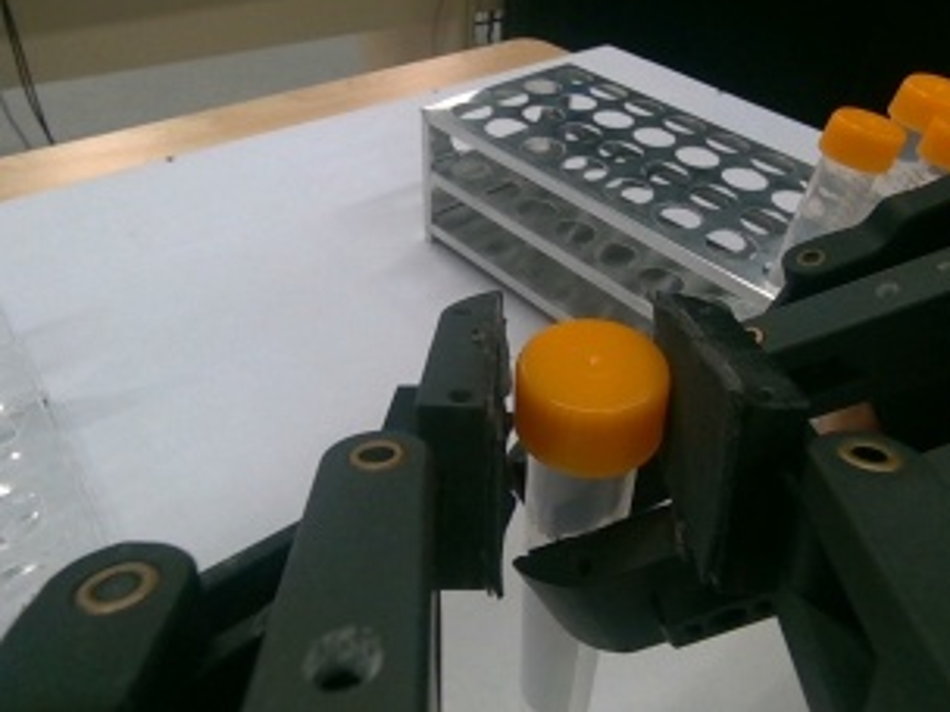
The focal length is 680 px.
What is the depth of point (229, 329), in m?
0.297
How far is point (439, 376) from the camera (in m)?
0.083
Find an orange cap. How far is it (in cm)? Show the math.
Location: (589, 370)
Edges: (517, 398), (667, 398)
Span in pixels = 667 - 517 = 150 px
Real span ≈ 2.0 cm
Depth = focal length * real span / span in pixels = 680 * 2.0 / 150 = 9.1 cm
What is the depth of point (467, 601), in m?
0.212
